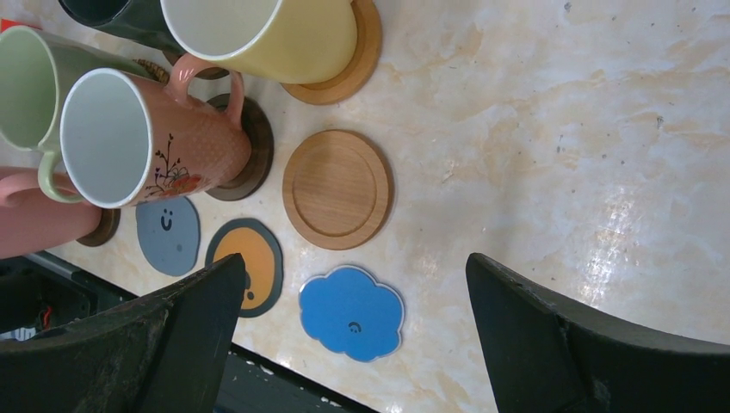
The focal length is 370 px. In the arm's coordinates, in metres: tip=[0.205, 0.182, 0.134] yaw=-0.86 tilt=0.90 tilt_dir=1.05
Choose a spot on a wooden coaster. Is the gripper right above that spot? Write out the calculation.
Wooden coaster: at (336, 189)
Spot straight below the gripper: (424, 232)
Error right in the image ~ -0.066 m
Error up in the image ~ 0.031 m
Image right, in the arm's axes = (cos(yaw), sin(yaw)) = (cos(-0.86), sin(-0.86)) = (0.652, -0.758)
Image up, in the arm's axes = (-sin(yaw), cos(yaw)) = (0.758, 0.652)
Move = error right * image right + error up * image up = -0.066 * (0.652, -0.758) + 0.031 * (0.758, 0.652) = (-0.020, 0.070) m
Goal = tip + move = (0.205, 0.182) + (-0.020, 0.070) = (0.185, 0.252) m
Length of the move = sqrt((-0.020)**2 + 0.070**2) = 0.073 m
Lined up (within 0.02 m)? 0.073 >= 0.02, so no
